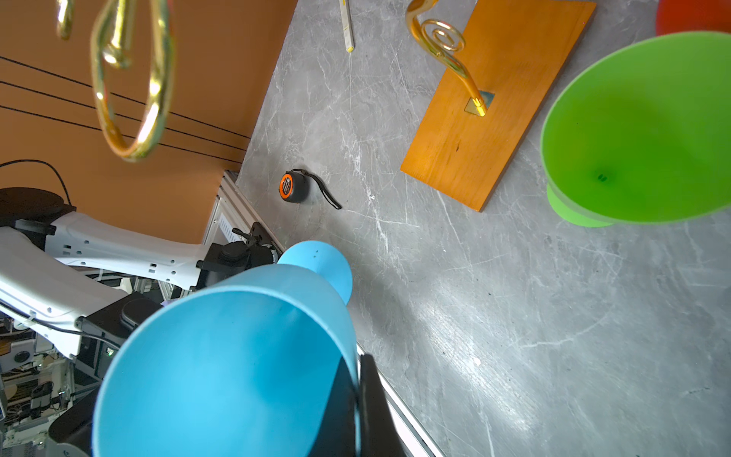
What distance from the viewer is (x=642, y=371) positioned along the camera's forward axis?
22.9cm

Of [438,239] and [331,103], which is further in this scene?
[331,103]

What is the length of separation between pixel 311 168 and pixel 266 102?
233mm

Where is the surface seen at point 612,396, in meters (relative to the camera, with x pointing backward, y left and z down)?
(-0.240, -0.240, 0.154)

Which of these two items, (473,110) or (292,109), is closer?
(473,110)

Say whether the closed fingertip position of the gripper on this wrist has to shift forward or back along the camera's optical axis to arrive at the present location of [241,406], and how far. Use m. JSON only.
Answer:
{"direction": "forward", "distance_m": 0.021}

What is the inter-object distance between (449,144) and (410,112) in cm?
9.2

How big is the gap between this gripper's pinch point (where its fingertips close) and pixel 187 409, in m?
0.07

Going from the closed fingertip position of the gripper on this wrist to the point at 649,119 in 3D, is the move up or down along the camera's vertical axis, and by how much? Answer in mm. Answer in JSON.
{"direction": "up", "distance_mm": 111}

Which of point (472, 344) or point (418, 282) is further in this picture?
point (418, 282)

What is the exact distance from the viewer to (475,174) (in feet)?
0.99

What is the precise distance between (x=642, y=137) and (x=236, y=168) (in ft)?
2.58

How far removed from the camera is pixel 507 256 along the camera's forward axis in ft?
0.97

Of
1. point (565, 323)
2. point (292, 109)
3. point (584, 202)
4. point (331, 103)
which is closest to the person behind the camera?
point (584, 202)

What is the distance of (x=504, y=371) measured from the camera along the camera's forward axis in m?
0.29

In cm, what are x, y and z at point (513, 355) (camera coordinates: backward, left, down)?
(-28.8, -17.7, 14.1)

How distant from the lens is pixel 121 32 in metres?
0.07

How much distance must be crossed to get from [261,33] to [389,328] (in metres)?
0.65

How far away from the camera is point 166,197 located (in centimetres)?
65.8

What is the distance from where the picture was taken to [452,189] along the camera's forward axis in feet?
1.04

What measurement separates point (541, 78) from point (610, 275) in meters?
0.20

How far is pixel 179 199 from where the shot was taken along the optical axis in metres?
0.68

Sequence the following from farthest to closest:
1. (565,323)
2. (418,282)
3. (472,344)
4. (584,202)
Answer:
(418,282), (472,344), (565,323), (584,202)

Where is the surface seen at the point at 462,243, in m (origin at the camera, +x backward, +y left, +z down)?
(-0.326, -0.135, 0.027)

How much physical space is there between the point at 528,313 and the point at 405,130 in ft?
0.89

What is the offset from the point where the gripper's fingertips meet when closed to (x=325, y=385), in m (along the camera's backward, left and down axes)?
(-0.031, 0.014, 0.025)

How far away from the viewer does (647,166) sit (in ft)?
0.61
